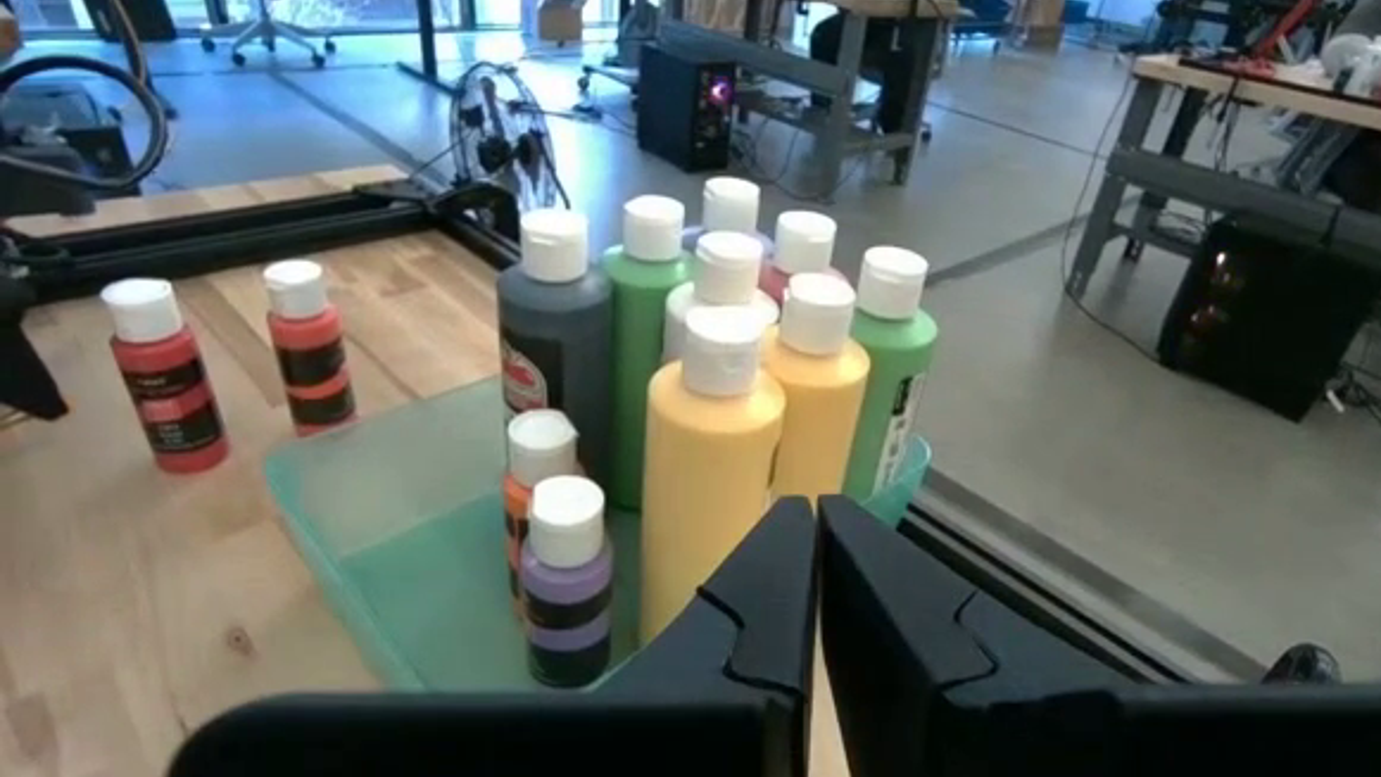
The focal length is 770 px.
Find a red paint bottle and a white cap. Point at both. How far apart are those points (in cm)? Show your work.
Red paint bottle: pixel (155, 350), depth ≈ 36.4 cm
White cap: pixel (139, 298), depth ≈ 35.4 cm
Offset across the image ≈ 2.4 cm
Depth offset = 36.4 - 35.4 = 1.0 cm
Total distance = √(offset across the image² + depth offset²) = √(2.4² + 1.0²) = 2.6 cm
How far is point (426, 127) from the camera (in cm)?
351.9
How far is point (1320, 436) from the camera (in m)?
2.265
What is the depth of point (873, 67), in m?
3.362
